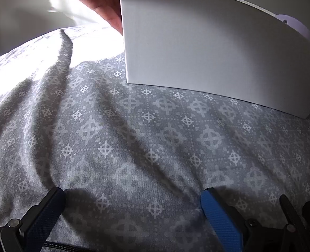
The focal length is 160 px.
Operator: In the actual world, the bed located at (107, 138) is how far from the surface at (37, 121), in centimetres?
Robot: 7.5
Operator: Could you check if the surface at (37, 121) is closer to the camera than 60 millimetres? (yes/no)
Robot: No.
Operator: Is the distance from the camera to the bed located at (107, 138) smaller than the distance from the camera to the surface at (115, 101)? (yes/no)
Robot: Yes.
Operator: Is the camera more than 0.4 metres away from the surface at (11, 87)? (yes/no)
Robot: No.
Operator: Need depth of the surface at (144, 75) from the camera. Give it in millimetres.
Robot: 182
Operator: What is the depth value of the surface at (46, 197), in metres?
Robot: 0.079
